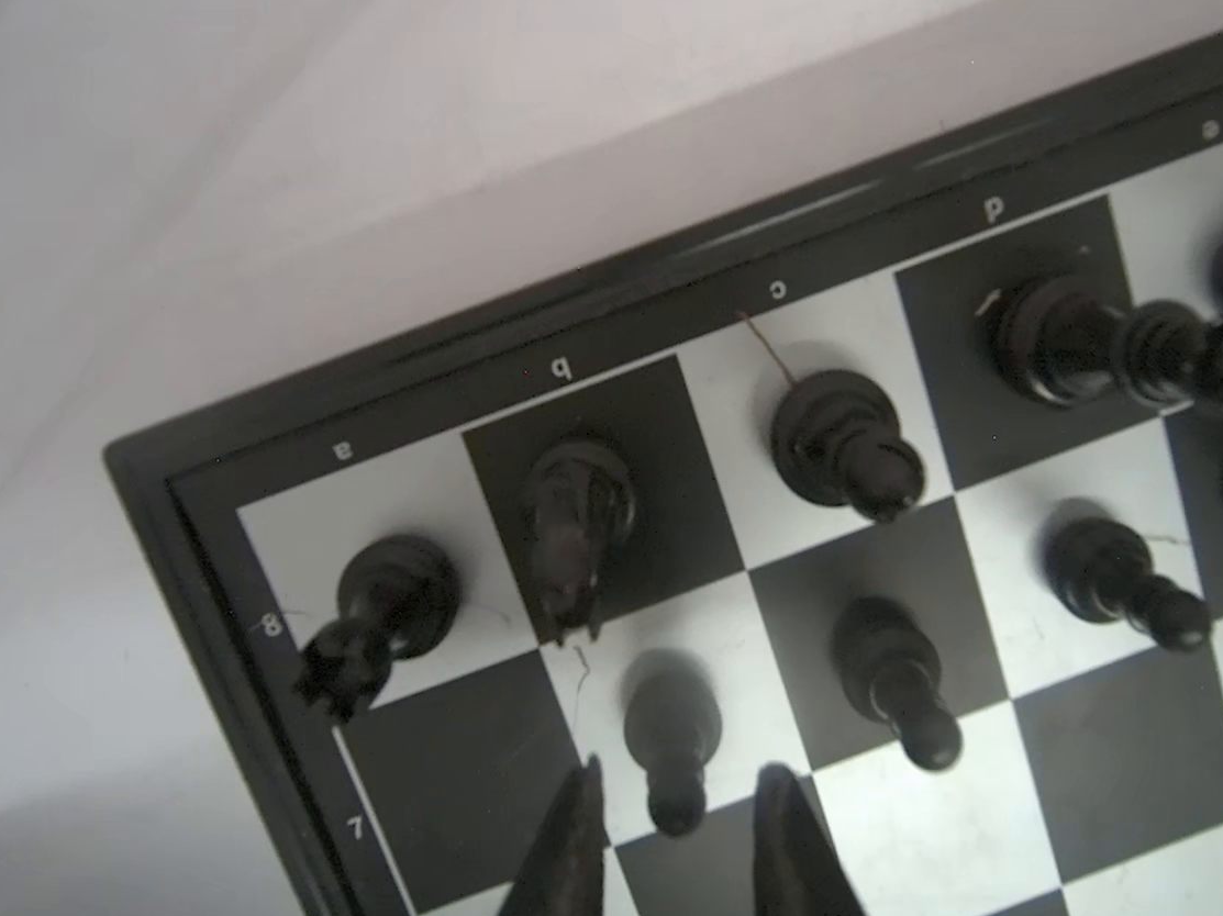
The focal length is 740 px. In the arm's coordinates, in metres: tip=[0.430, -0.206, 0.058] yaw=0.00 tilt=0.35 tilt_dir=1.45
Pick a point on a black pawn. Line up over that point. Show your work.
Black pawn: at (671, 721)
Spot straight below the gripper: (668, 723)
Error right in the image: about 0.001 m
Error up in the image: about -0.001 m
Image right, in the arm's axes = (cos(yaw), sin(yaw)) = (cos(0.00), sin(0.00)) = (1.000, 0.000)
Image up, in the arm's axes = (-sin(yaw), cos(yaw)) = (0.000, 1.000)
Move = error right * image right + error up * image up = 0.001 * (1.000, 0.000) + (-0.001) * (0.000, 1.000) = (0.001, -0.001) m
New position = tip + move = (0.430, -0.206) + (0.001, -0.001) = (0.431, -0.207) m
Distance to move = sqrt(0.001^2 + (-0.001)^2) = 0.001 m
Already lined up (within 0.02 m)? 0.001 < 0.02, so yes
